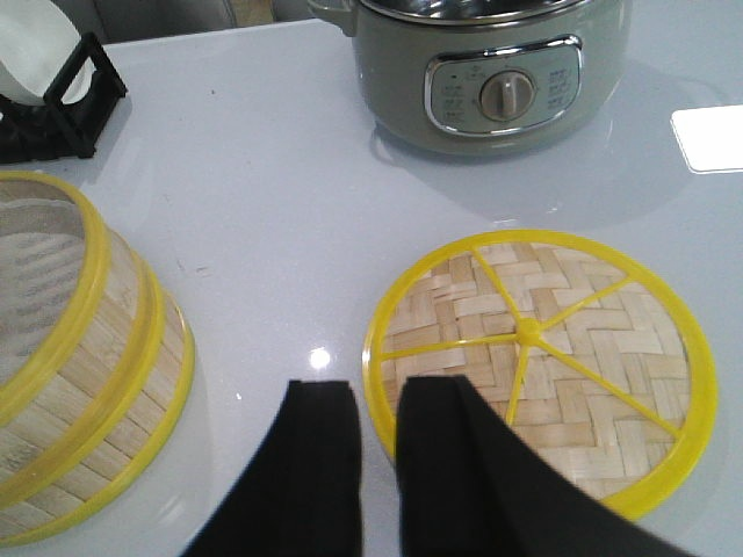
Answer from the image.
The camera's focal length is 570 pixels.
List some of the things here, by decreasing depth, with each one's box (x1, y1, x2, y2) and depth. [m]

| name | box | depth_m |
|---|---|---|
| black dish rack | [0, 32, 127, 164] | 0.616 |
| white plate | [0, 0, 93, 106] | 0.612 |
| round woven bamboo lid | [363, 231, 716, 519] | 0.354 |
| bamboo steamer basket | [0, 172, 194, 547] | 0.333 |

